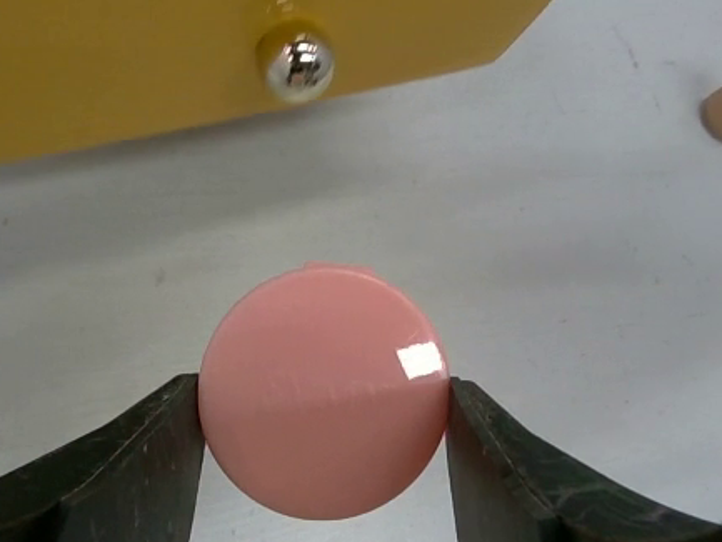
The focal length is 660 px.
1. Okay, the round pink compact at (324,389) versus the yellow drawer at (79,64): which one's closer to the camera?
round pink compact
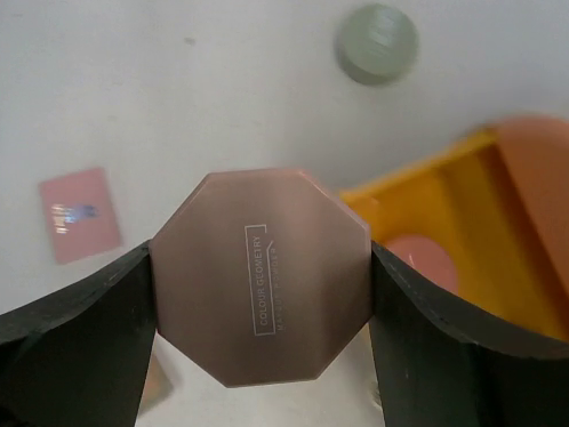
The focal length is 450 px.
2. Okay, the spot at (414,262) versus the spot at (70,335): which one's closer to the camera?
spot at (70,335)
